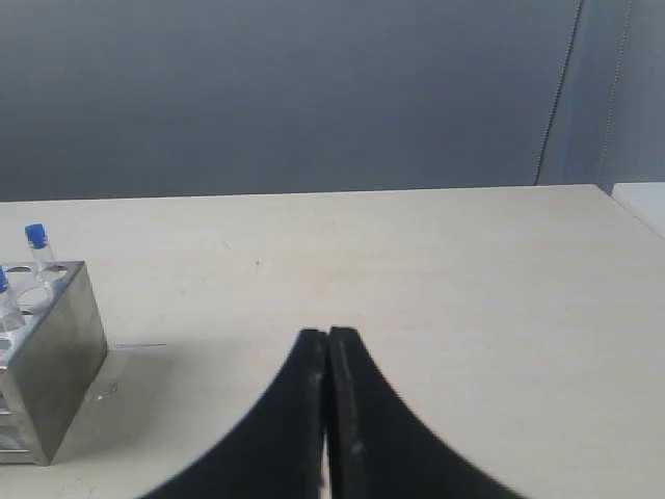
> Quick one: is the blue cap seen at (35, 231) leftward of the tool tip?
Yes.
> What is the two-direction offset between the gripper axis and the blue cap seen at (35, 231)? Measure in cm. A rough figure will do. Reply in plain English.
It's 20 cm left and 6 cm down.
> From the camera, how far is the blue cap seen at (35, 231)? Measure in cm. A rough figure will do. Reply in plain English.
Estimated at 36 cm.
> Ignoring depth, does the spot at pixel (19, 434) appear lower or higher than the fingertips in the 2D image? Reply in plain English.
In the 2D image, the spot at pixel (19, 434) appears lower than the fingertips.
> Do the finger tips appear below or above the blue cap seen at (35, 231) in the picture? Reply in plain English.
The finger tips appear below the blue cap seen at (35, 231) in the picture.
